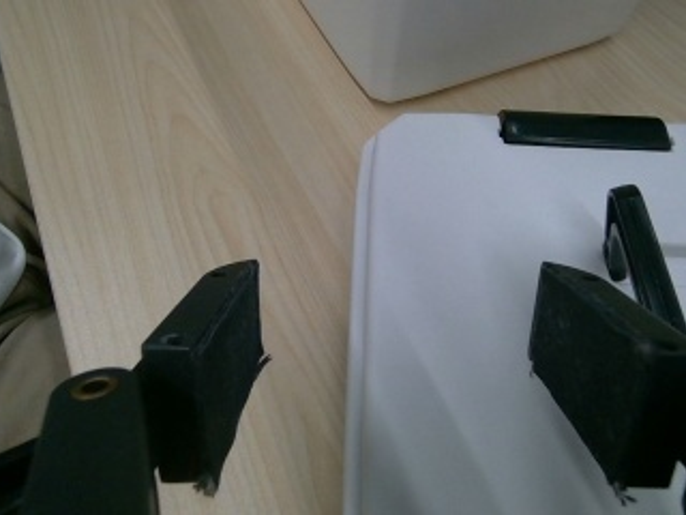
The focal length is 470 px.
[request] Estimate depth: the spot at column 376, row 271. Report lengths in cm.
[reply] Around 15.7 cm.
[request] Please estimate how far the spot at column 376, row 271 lies from the worktop near column 144, row 162. Report lengths in cm.
[reply] My estimate is 12.3 cm.
[request] How far away does the lid near column 498, row 290 sit from the point where this was shot in cm?
[reply] Depth: 15.3 cm.
[request] From where this photo was taken, how far away is the worktop near column 144, row 162 in cm?
[reply] The depth is 21.1 cm.
[request] How far apart, point to point, are the black handle near column 637, row 252 and the lid near column 498, row 290 in cm?
[reply] Looks like 4.2 cm.
[request] please estimate depth for the spot at column 519, row 322
Report lengths in cm.
[reply] Roughly 14.8 cm from the viewpoint.
[request] distance from camera to the black handle near column 637, row 252 in cm?
[reply] It's about 12.6 cm away.
